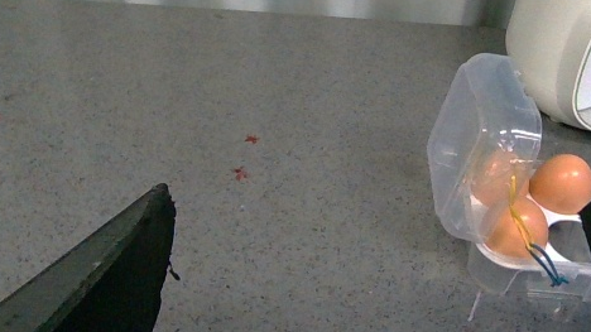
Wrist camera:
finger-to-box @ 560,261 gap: 25.7 cm.
